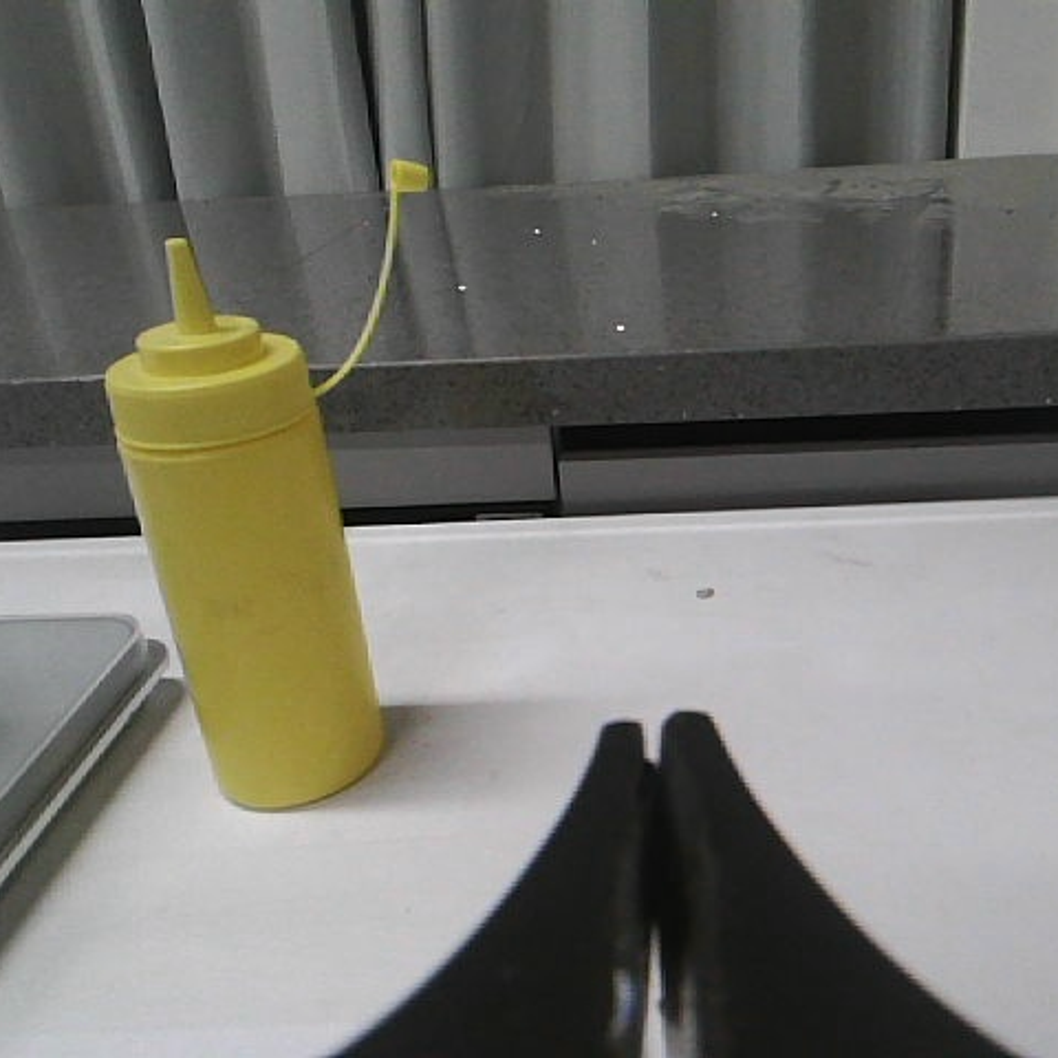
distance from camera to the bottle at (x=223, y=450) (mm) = 338
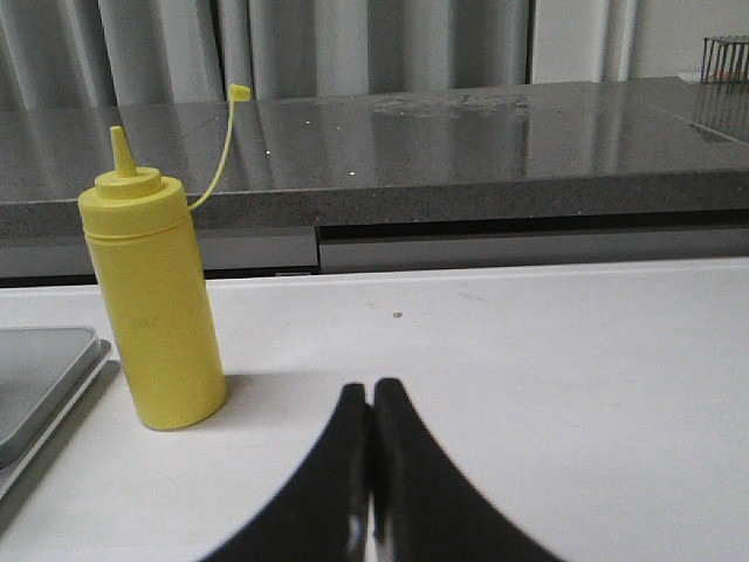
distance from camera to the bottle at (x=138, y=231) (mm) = 335
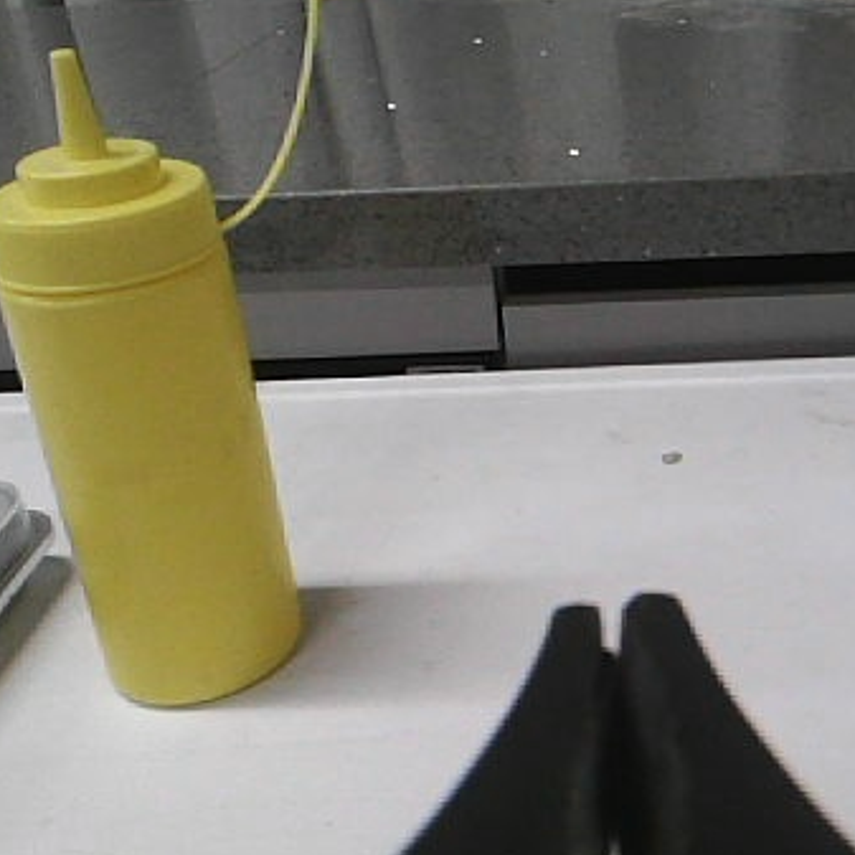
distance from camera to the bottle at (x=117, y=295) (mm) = 337
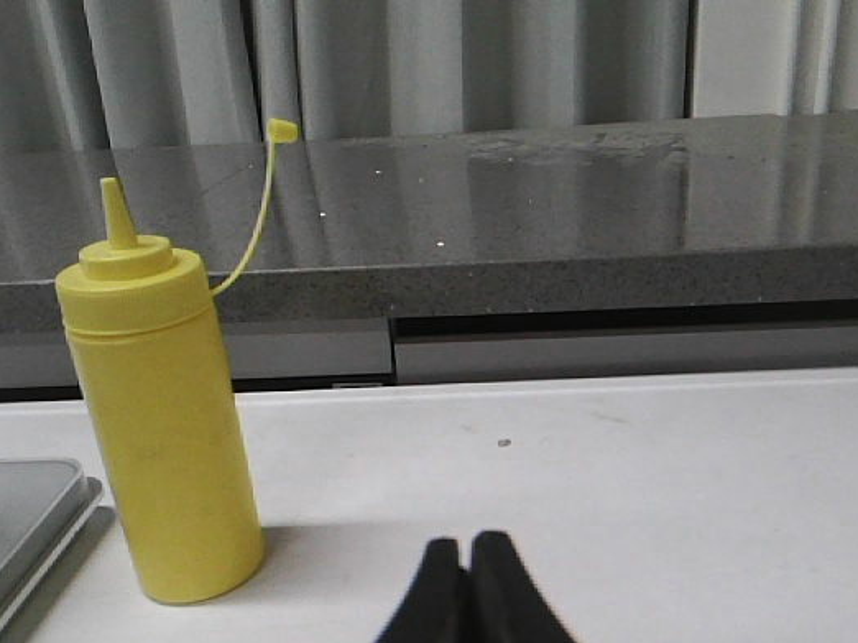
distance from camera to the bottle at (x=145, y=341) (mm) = 337
